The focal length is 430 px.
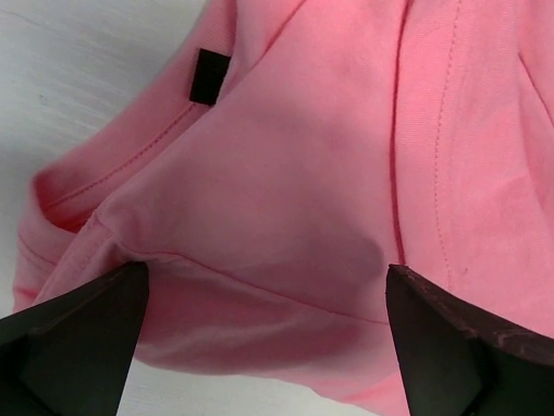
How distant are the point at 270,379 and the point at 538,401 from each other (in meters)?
0.155

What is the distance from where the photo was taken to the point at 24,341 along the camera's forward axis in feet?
0.264

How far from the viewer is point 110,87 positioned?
0.442 feet

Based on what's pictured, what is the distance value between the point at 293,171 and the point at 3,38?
94mm

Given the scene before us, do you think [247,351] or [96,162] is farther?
[247,351]

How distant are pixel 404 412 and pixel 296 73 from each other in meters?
0.169

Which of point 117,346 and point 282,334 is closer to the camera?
point 117,346

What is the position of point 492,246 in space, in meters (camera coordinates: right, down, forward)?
(0.087, 0.016, 0.171)

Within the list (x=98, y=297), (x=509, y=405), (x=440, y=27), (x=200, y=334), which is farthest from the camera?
(x=200, y=334)

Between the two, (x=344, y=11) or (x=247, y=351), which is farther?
(x=247, y=351)

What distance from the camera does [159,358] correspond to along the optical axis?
0.163m

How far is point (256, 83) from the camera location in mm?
134

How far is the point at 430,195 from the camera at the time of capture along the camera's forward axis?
0.156m

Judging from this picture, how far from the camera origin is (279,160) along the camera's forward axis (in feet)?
0.470

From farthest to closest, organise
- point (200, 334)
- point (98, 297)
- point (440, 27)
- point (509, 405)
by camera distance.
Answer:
point (200, 334) → point (440, 27) → point (98, 297) → point (509, 405)

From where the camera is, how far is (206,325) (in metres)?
0.157

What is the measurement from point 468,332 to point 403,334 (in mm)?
44

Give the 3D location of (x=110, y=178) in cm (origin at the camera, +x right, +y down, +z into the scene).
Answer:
(-5.6, -1.0, 14.4)

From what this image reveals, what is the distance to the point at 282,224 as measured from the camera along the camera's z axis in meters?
0.150

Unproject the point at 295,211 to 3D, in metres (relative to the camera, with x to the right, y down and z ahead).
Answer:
(0.007, 0.001, 0.150)

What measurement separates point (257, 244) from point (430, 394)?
0.240ft

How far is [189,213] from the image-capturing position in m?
0.141

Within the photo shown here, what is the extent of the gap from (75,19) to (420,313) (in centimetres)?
12.7
